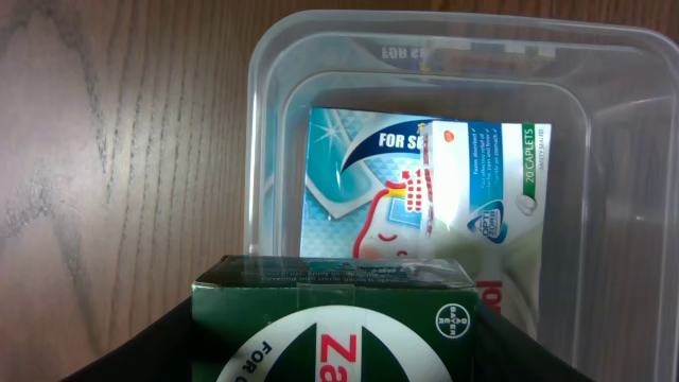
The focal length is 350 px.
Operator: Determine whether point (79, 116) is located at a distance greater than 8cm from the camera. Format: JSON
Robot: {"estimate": true}
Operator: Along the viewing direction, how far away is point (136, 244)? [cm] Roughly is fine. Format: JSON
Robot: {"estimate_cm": 20}
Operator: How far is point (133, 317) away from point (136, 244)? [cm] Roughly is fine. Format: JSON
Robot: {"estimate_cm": 4}
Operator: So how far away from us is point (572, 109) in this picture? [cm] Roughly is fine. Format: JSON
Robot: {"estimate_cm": 20}
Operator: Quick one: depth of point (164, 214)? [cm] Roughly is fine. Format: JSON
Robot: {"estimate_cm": 20}
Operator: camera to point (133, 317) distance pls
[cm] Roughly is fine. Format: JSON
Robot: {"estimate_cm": 20}
